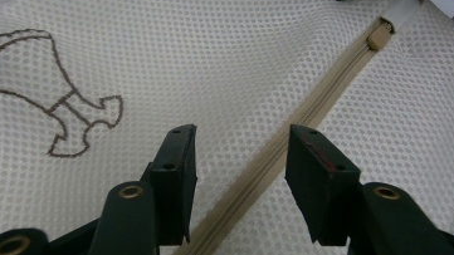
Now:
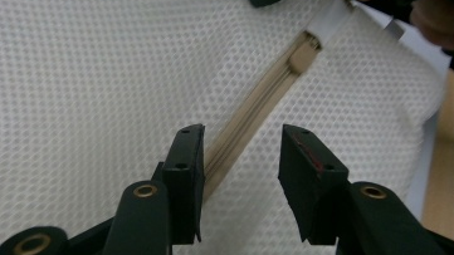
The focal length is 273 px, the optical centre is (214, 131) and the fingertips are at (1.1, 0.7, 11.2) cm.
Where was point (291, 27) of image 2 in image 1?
[369, 13]
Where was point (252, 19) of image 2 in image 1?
[335, 8]
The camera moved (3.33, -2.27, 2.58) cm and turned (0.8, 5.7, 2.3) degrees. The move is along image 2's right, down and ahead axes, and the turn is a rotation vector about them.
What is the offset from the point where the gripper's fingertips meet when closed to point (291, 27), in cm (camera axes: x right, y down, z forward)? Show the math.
Same point in image 1: (369, 13)
Lens distortion: small
With the camera's turn undone = (369, 13) rotated by (-0.8, -5.7, -2.3) degrees = (330, 18)
Parallax in x = 330 - 291 = 39 px
Pixels from centre = 330 - 214 = 116 px
Depth = (focal length * move right - pixels from centre * move ahead) / parallax = (273 * 3.33 - 116 * 2.58) / 39 = (909.09 - 299.28) / 39 = 609.81 / 39 = 15.6 cm
Right of the camera = (x - centre x) * depth / focal length = (291 - 214) * 15.6 / 273 = 4.4 cm
Down from the camera = (y - centre y) * depth / focal length = (27 - 131) * 15.6 / 273 = -5.9 cm
From the fingertips = (right, down, depth) - fingertips = (4.4, -5.9, 15.6) - (1.1, 0.7, 11.2) = (3.3, -6.6, 4.4) cm
Between the fingers? no
